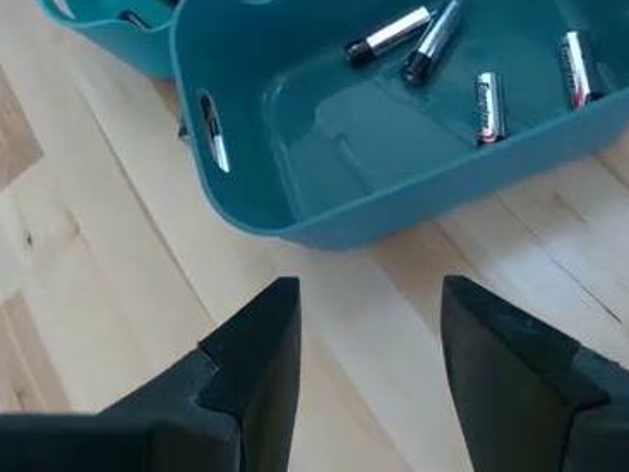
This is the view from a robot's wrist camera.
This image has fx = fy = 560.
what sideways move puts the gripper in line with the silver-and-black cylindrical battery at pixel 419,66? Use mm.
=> I'd say 45 mm right.
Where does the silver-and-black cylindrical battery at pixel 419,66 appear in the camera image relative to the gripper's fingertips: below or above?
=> The silver-and-black cylindrical battery at pixel 419,66 appears above the gripper's fingertips in the camera image.
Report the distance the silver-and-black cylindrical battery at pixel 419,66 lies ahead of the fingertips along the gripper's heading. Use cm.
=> Roughly 20.3 cm.
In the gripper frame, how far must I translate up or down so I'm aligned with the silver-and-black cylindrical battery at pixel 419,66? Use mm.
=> Move the gripper 24 mm up.
